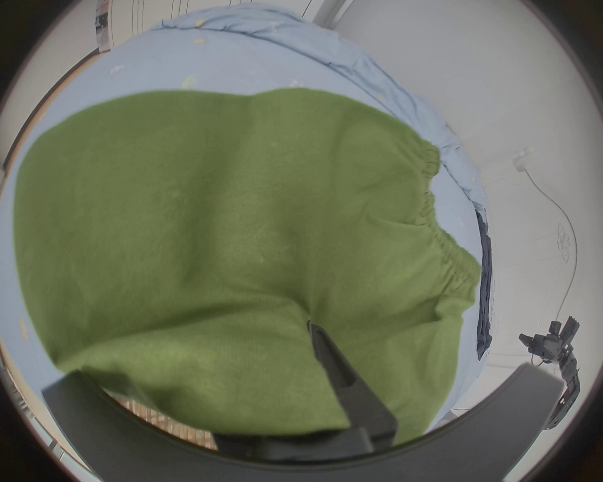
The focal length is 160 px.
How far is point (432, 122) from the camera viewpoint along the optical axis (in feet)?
1.276
